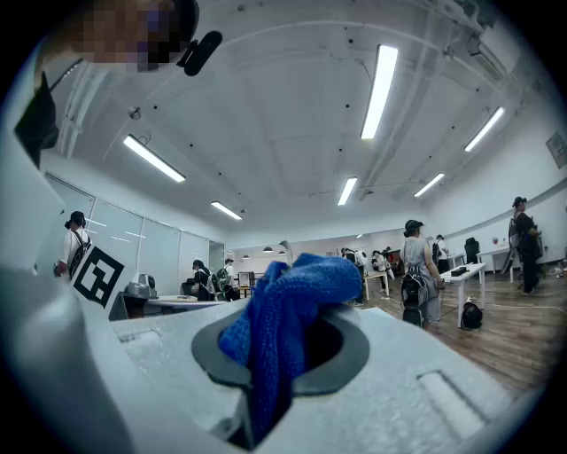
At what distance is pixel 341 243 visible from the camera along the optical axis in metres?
5.79

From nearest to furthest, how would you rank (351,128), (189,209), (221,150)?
(351,128) → (221,150) → (189,209)

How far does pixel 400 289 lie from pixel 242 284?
5.14 meters

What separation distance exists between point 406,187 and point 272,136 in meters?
4.49

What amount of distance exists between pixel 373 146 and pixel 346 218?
101.31 inches

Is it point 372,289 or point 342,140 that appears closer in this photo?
point 342,140

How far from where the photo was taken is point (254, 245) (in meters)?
4.80

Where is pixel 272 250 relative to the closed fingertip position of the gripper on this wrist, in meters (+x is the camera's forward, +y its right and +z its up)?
(5.558, -0.540, -0.924)

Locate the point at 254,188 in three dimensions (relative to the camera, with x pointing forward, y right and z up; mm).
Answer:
(3865, -914, 1183)

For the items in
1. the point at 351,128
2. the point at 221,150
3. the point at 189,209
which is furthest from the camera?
the point at 189,209

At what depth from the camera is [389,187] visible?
11.992ft

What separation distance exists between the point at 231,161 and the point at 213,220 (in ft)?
7.82

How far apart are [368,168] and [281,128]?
8.054 feet

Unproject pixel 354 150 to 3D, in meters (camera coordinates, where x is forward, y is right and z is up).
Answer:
(2.540, 1.554, 1.730)

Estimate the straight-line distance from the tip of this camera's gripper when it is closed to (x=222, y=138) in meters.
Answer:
2.96

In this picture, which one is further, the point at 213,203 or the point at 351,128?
the point at 213,203

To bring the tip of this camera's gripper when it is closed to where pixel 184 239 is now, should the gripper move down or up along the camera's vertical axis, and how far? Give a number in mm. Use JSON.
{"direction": "down", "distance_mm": 266}

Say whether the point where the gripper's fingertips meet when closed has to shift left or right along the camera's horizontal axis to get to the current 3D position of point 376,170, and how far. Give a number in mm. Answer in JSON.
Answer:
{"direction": "right", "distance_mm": 2395}

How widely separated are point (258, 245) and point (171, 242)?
2783 mm

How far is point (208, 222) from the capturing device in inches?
161.79

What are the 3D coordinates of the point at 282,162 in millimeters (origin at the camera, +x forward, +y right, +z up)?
(2973, -71, 1541)

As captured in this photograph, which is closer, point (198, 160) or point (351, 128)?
point (351, 128)

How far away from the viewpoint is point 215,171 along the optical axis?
2.98m

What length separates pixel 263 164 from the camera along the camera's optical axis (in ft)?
9.79

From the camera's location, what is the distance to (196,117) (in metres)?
1.62

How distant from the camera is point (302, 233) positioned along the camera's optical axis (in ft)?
15.13

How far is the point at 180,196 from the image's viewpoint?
3092 millimetres
